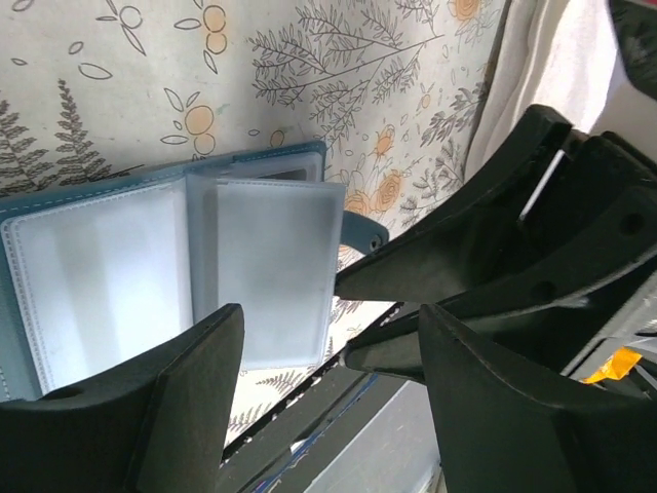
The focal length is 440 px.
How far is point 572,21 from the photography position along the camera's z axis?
1.048 ft

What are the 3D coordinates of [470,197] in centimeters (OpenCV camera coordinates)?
(6.2, -2.1, 19.1)

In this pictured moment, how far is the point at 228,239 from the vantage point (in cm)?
18.0

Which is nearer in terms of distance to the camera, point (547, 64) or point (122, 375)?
point (122, 375)

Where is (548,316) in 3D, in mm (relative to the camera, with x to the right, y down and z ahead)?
(84, 27, 165)

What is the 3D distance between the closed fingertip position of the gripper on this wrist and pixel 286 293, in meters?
0.052

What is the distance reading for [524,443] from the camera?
6.6 cm

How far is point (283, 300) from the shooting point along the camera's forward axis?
0.199 meters

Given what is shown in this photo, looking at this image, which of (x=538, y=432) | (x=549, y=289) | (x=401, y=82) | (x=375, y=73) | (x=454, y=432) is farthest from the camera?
(x=401, y=82)

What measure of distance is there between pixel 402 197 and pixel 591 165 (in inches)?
6.31

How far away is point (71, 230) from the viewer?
14.7 centimetres

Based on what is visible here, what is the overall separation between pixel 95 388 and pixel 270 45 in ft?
0.506

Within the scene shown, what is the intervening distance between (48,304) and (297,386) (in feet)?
0.622

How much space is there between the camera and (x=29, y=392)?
0.158 metres

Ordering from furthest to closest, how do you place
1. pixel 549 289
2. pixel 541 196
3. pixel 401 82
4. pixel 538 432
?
pixel 401 82 > pixel 541 196 > pixel 549 289 > pixel 538 432

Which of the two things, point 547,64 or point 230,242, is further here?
point 547,64

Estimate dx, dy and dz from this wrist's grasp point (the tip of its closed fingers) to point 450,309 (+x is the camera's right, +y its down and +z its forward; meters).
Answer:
(0.043, 0.003, 0.012)

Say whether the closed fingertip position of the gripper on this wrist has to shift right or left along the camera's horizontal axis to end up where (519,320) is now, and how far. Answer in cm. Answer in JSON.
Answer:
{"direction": "right", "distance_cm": 7.1}

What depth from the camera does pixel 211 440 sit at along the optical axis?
111 mm

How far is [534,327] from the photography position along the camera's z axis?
0.168 m

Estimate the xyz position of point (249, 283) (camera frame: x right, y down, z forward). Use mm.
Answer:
(-34, 16, 191)

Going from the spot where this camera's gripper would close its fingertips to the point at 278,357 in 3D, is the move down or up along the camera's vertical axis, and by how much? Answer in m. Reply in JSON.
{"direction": "down", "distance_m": 0.033}

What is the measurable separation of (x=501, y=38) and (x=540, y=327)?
0.865 ft

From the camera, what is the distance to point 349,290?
0.208 m

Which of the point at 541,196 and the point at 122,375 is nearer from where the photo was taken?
the point at 122,375

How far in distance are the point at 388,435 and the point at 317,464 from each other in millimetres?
145
